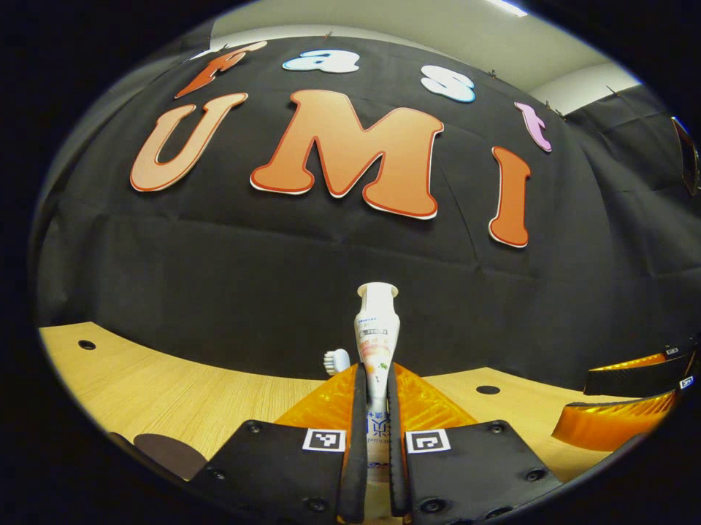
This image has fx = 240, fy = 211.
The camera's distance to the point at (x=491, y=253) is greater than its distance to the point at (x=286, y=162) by 7.6 cm.
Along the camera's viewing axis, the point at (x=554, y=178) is 53.8 cm out.
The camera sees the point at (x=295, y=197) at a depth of 41.4 cm.
